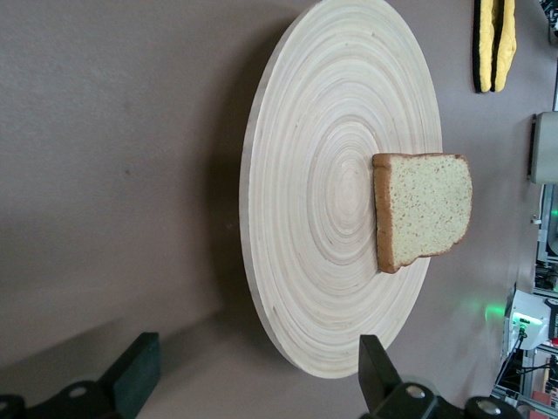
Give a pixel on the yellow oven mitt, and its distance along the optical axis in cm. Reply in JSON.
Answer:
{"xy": [493, 44], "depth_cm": 59.5}

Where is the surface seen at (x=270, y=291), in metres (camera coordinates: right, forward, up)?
(-0.006, 0.199, -0.046)

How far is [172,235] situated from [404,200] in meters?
0.230

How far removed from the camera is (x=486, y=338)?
923 mm

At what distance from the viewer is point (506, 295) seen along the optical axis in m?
1.121

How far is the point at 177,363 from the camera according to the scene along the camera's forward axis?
19.5 centimetres

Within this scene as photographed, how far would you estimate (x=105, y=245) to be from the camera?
15.9cm

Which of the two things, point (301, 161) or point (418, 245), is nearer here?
point (301, 161)

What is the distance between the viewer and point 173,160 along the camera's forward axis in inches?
7.13

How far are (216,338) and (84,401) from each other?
0.120 metres

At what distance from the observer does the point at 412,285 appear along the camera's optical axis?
0.366 metres

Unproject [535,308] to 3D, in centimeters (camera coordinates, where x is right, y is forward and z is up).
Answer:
(85.3, 112.4, -31.9)

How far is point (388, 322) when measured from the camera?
0.336 m

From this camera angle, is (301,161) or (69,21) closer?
(69,21)

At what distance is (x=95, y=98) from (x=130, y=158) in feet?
0.098

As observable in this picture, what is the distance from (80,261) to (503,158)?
0.973m

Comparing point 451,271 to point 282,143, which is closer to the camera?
point 282,143

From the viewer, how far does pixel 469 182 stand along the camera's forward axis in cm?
38.4
